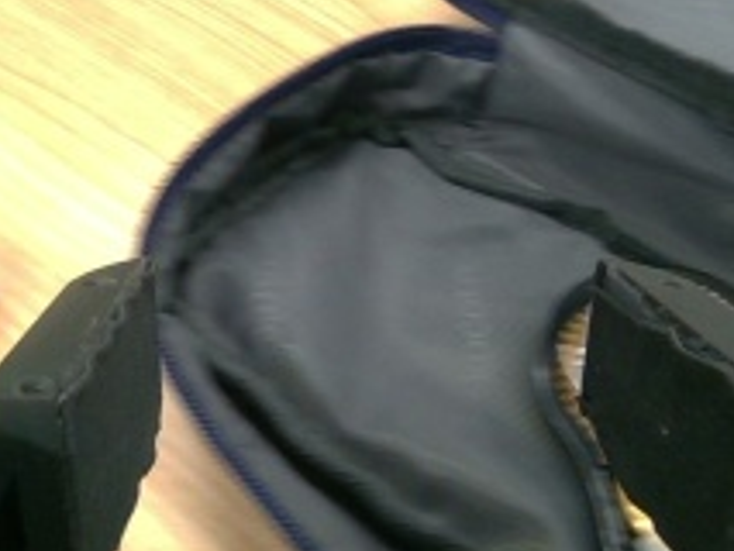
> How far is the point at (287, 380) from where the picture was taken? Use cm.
Roughly 16.2 centimeters.
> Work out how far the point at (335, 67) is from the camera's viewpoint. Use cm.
Roughly 18.0 centimeters.
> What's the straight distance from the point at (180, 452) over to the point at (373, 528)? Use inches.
Roughly 2.0 inches.
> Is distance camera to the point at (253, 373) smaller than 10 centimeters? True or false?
False.
